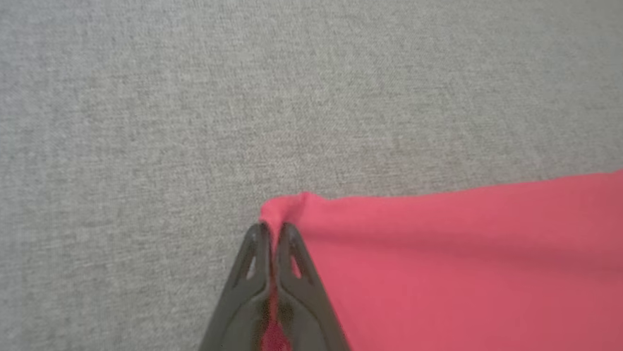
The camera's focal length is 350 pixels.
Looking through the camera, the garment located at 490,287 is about 13.0 centimetres away.
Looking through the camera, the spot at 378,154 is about 13.8 centimetres away.
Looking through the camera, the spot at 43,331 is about 8.2 centimetres away.
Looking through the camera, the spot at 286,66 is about 14.2 centimetres away.
